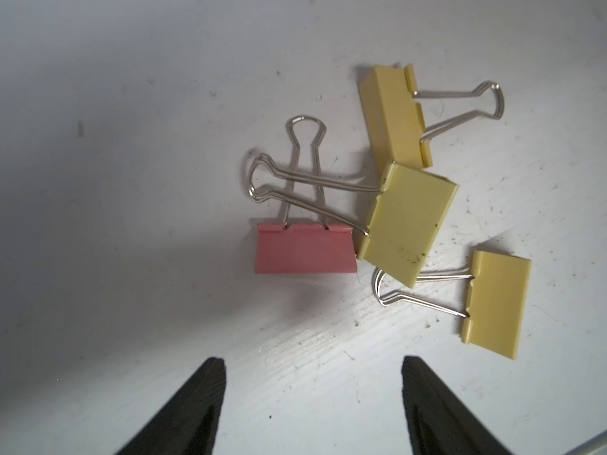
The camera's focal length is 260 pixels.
Question: Give your best guess for how wide the pink clip at pixel x=299, y=248 is. Answer in inches. A rough figure will do.
Answer: 1 in

Question: How long is the pink clip at pixel x=299, y=248, as best you can tell? Answer in inches. A rough figure will do.
Answer: 2 in

Question: Looking at this photo, what's the depth of the pink clip at pixel x=299, y=248? Answer in inches. A rough figure will do.
Answer: 5 in

